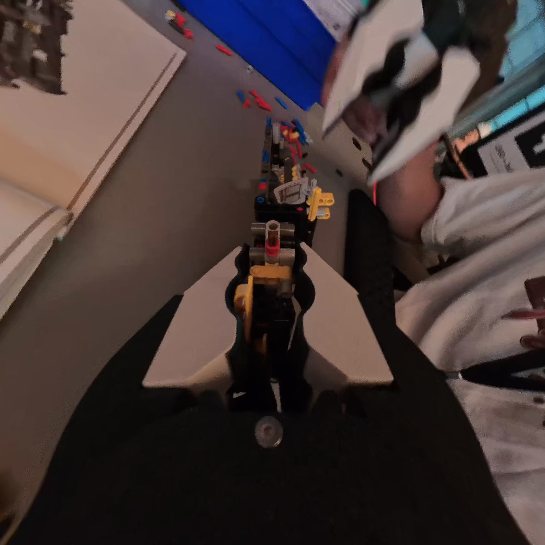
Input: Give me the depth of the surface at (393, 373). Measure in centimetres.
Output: 6.5 centimetres
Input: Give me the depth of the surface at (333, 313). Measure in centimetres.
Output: 8.6 centimetres
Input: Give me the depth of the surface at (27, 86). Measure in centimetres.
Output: 15.4 centimetres
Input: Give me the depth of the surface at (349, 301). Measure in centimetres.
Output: 9.2 centimetres
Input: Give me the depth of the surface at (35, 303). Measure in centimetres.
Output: 12.3 centimetres
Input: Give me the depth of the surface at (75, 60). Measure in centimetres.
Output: 18.4 centimetres
